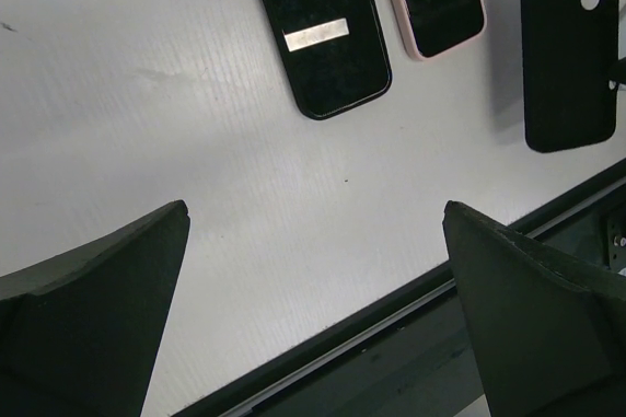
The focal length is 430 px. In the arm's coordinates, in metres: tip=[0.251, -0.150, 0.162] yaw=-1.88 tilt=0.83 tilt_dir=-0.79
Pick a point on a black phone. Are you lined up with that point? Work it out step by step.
Black phone: at (312, 1)
Spot straight below the gripper: (216, 152)
Error right in the picture ≈ 0.064 m
Error up in the picture ≈ 0.097 m
Picture right, in the arm's axes = (cos(yaw), sin(yaw)) = (cos(-1.88), sin(-1.88)) = (-0.304, -0.953)
Picture up, in the arm's axes = (-sin(yaw), cos(yaw)) = (0.953, -0.304)
Move = error right · picture right + error up · picture up = 0.064 · (-0.304, -0.953) + 0.097 · (0.953, -0.304) = (0.073, -0.090) m
New position = tip + move = (0.251, -0.150) + (0.073, -0.090) = (0.324, -0.240) m
Length of the move = √(0.073² + (-0.090)²) = 0.116 m
Lined up (within 0.02 m)? 0.116 ≥ 0.02, so no
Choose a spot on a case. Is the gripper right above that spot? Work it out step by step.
Case: at (569, 50)
Spot straight below the gripper: (216, 152)
Error right in the picture ≈ 0.267 m
Error up in the picture ≈ 0.068 m
Picture right, in the arm's axes = (cos(yaw), sin(yaw)) = (cos(-1.88), sin(-1.88)) = (-0.304, -0.953)
Picture up, in the arm's axes = (-sin(yaw), cos(yaw)) = (0.953, -0.304)
Move = error right · picture right + error up · picture up = 0.267 · (-0.304, -0.953) + 0.068 · (0.953, -0.304) = (-0.016, -0.275) m
New position = tip + move = (0.251, -0.150) + (-0.016, -0.275) = (0.235, -0.425) m
Length of the move = √((-0.016)² + (-0.275)²) = 0.275 m
Lined up (within 0.02 m)? 0.275 ≥ 0.02, so no
